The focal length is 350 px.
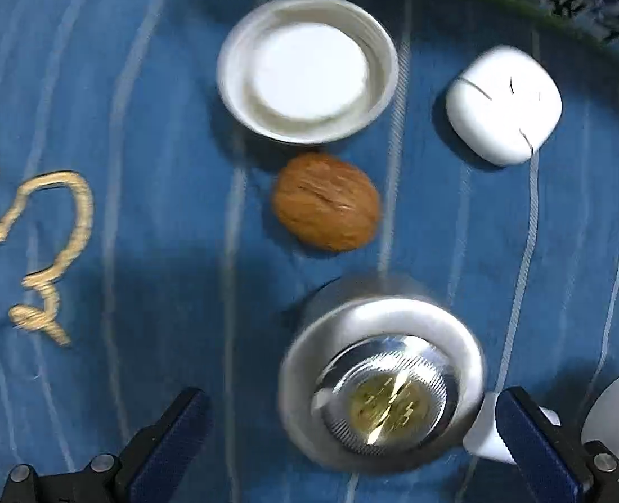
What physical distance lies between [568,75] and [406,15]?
88mm

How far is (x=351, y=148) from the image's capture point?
0.450 ft

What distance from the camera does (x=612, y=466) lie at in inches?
1.82

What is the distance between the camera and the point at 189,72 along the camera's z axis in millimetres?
134

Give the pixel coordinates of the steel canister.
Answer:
(381, 384)

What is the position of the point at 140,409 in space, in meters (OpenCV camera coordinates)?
(-0.093, 0.080, 0.155)

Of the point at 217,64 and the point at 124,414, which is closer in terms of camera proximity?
the point at 217,64

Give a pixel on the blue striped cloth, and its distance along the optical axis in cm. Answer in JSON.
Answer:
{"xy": [124, 73], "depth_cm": 13.5}

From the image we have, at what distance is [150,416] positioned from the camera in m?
0.155

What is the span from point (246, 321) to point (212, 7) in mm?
148

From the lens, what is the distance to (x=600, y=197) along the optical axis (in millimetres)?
129

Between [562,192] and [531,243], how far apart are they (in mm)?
31

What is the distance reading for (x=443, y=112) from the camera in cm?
13.3

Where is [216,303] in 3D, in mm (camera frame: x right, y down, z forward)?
(-41, 22, 147)

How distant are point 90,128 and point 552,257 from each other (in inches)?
9.14

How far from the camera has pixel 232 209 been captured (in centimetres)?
14.2

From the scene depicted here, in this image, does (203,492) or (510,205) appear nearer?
(510,205)

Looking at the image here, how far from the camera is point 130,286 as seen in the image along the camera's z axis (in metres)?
0.148
